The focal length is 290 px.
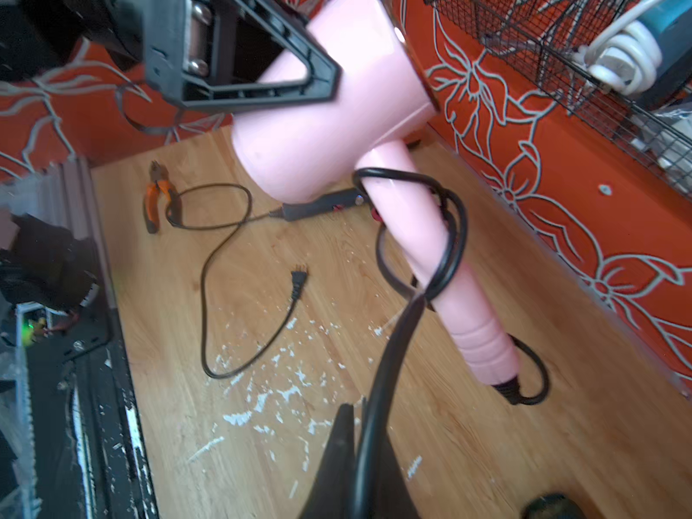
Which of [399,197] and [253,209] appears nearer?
[399,197]

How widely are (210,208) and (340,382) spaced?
0.393 metres

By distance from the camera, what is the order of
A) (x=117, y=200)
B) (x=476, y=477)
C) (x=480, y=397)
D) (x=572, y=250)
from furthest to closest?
(x=117, y=200), (x=572, y=250), (x=480, y=397), (x=476, y=477)

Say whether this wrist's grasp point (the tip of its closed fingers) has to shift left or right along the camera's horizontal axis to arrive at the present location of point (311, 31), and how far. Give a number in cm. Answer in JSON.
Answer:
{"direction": "left", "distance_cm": 2.3}

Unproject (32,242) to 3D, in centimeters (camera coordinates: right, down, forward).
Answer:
(-40.0, -2.1, 38.9)

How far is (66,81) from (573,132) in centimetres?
88.3

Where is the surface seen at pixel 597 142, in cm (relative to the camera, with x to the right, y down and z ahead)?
(39.1, -17.0, 42.8)

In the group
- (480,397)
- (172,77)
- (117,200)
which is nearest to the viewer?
(172,77)

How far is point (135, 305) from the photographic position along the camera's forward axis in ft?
1.602

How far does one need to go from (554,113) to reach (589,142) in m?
0.073

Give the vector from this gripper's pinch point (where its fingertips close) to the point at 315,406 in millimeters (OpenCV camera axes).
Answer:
(-48, 147, 326)

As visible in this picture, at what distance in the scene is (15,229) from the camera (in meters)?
0.376

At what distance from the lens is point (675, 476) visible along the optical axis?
383mm

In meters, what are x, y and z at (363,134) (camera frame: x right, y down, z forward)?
(0.010, -0.064, 0.159)

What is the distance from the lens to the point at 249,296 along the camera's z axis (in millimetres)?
498

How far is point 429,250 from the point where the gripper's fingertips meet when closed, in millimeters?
107

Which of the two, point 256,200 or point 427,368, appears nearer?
point 427,368

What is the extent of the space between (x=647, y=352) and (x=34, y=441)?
0.908 metres

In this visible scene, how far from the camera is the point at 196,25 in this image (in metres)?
0.145

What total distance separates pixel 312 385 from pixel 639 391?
50.3 centimetres

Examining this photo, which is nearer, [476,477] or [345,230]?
[476,477]

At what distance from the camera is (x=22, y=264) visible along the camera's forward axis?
37.6cm

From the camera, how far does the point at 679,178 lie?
25.5 centimetres

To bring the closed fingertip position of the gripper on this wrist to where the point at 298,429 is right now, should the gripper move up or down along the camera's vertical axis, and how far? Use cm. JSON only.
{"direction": "down", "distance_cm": 17.0}

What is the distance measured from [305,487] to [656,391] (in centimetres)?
54.1

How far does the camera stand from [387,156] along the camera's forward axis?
164 millimetres

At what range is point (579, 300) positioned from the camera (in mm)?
500
